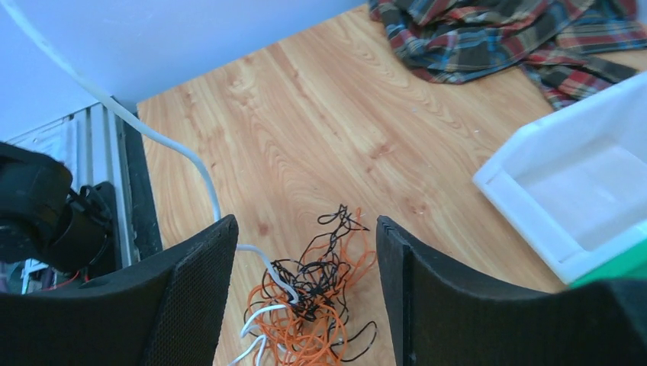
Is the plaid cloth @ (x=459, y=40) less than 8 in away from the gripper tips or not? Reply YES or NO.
NO

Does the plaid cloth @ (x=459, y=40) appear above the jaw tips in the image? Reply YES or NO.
YES

